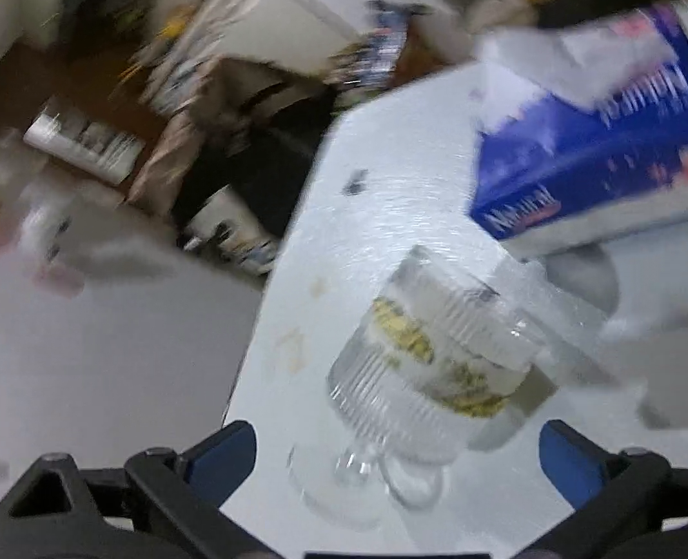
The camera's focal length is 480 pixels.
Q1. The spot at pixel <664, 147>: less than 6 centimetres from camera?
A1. No.

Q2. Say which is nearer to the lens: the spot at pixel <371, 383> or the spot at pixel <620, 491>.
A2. The spot at pixel <620, 491>.

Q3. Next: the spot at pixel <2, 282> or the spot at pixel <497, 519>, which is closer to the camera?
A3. The spot at pixel <497, 519>.

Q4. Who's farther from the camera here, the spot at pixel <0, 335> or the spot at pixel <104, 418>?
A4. The spot at pixel <104, 418>.

